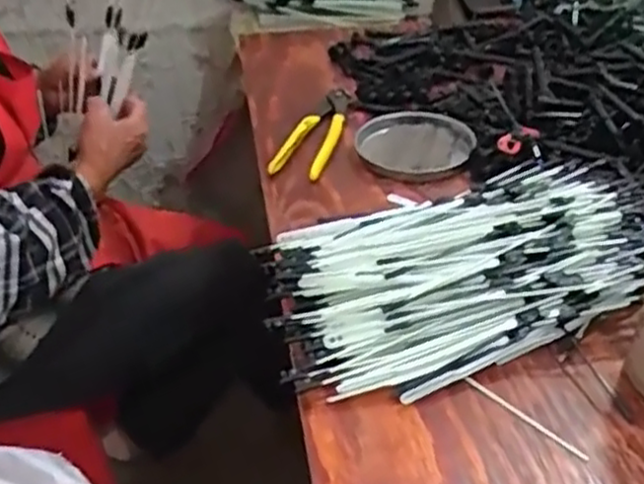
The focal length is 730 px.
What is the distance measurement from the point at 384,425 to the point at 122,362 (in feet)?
1.515

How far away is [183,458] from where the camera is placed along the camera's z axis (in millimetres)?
1091

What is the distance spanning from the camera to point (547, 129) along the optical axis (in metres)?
0.827

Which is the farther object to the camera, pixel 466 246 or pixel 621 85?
pixel 621 85

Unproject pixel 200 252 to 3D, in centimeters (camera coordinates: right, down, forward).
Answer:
(-14.2, 1.2, 85.2)

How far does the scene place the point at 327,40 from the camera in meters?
1.131

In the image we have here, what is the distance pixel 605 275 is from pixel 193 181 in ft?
3.821

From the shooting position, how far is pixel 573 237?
1.886 ft

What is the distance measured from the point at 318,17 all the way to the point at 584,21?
1.434 ft

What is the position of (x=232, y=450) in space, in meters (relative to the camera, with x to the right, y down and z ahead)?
(-0.136, 0.316, 1.100)

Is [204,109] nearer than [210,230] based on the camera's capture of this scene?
No

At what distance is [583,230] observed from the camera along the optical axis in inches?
22.73

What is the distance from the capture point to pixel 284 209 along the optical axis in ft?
2.500

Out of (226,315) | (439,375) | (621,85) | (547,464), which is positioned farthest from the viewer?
(226,315)

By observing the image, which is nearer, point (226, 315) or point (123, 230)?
point (226, 315)

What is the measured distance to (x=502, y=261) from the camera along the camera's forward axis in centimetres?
56.7

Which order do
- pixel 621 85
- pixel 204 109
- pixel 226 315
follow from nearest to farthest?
1. pixel 621 85
2. pixel 226 315
3. pixel 204 109

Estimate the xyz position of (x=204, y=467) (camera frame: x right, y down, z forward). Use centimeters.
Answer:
(-17.6, 33.9, 109.3)

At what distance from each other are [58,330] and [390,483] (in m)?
0.484

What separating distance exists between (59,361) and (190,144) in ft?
2.366

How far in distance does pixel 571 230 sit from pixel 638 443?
16.7 centimetres

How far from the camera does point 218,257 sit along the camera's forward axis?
860 mm

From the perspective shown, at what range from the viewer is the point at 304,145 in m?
0.841
